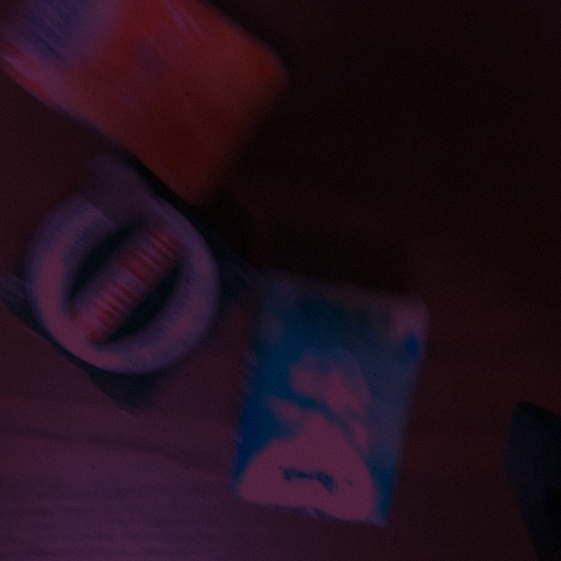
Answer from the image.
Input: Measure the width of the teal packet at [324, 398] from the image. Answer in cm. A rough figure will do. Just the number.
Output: 6
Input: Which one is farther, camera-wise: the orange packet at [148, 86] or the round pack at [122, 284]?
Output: round pack
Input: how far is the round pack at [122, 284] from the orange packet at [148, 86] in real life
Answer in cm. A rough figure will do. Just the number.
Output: 6
